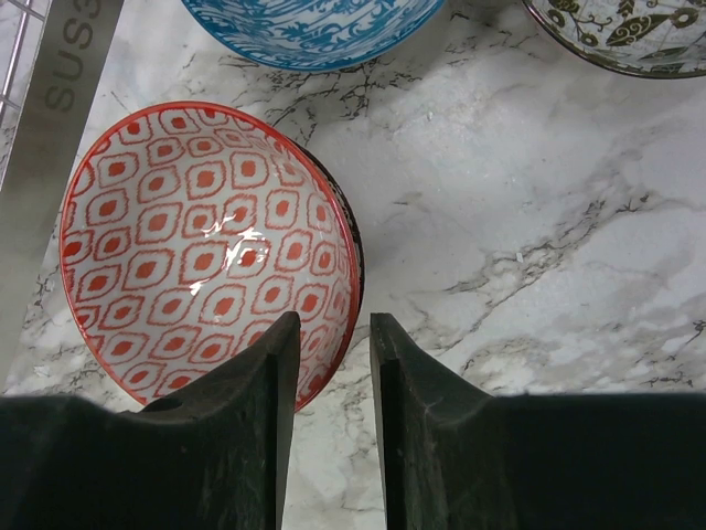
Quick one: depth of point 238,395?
79 mm.
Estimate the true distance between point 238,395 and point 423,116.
165 mm.
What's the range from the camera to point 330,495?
248 mm.
